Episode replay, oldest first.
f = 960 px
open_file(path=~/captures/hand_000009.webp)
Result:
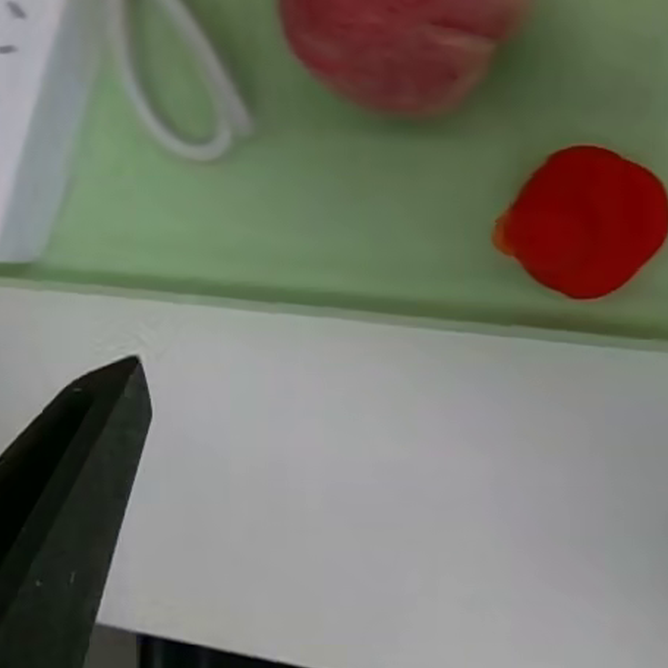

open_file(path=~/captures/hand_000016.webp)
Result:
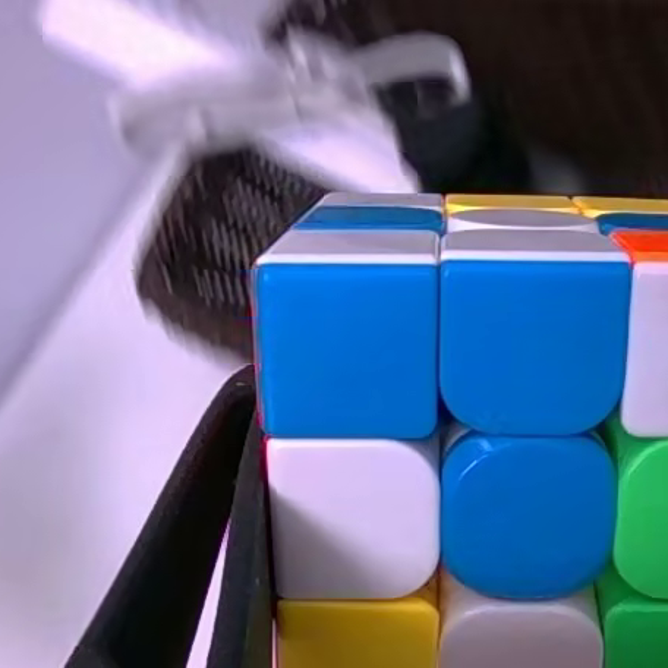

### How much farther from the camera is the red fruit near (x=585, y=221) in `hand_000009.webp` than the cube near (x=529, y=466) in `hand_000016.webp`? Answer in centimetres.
17.4

